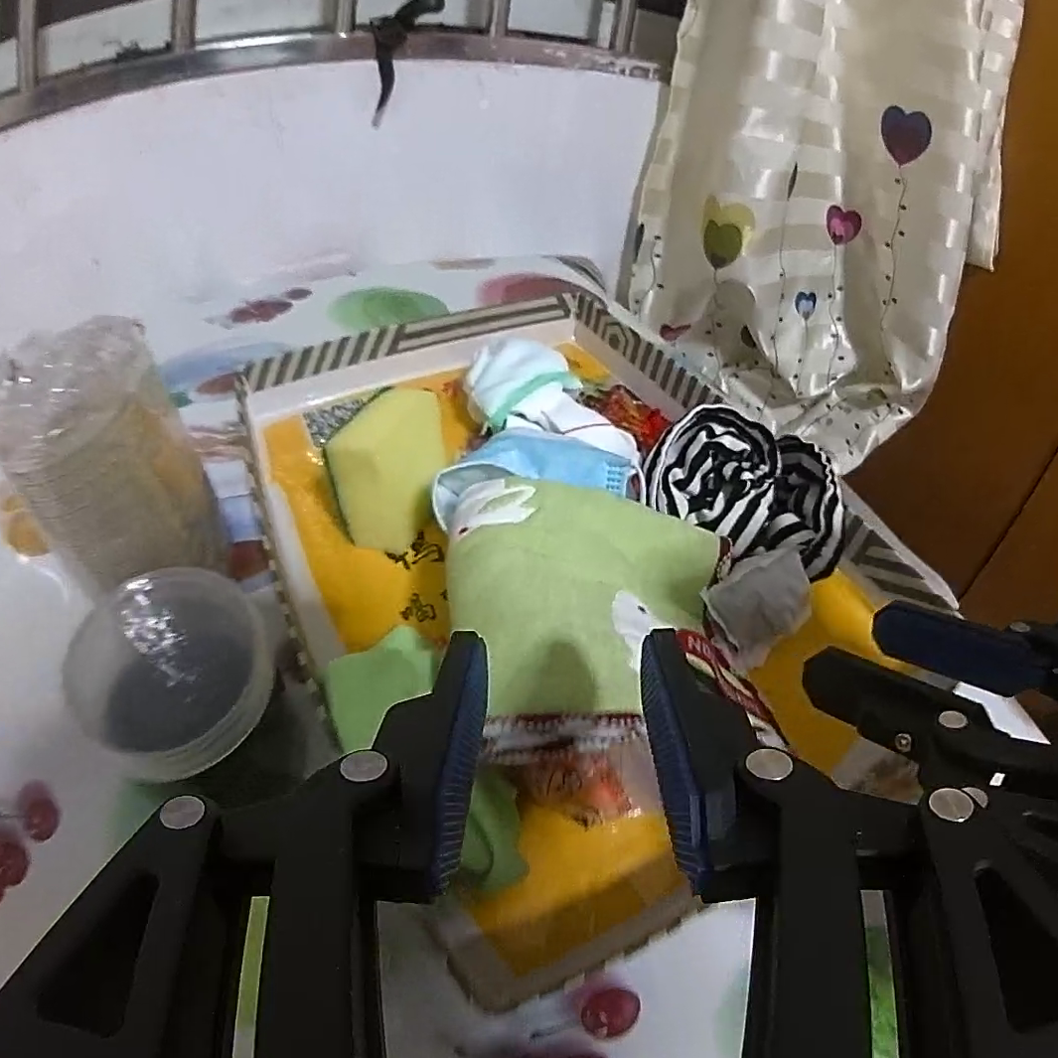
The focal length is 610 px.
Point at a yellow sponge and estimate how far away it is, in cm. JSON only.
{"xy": [381, 458], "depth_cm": 22.9}
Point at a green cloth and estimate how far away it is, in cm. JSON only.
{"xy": [563, 575], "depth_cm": 19.0}
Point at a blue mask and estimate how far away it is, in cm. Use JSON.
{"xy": [525, 449], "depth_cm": 26.6}
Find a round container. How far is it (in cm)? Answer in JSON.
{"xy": [166, 665], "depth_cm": 14.5}
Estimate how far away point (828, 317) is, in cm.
67.4
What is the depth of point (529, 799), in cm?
18.0
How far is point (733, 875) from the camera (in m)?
0.065
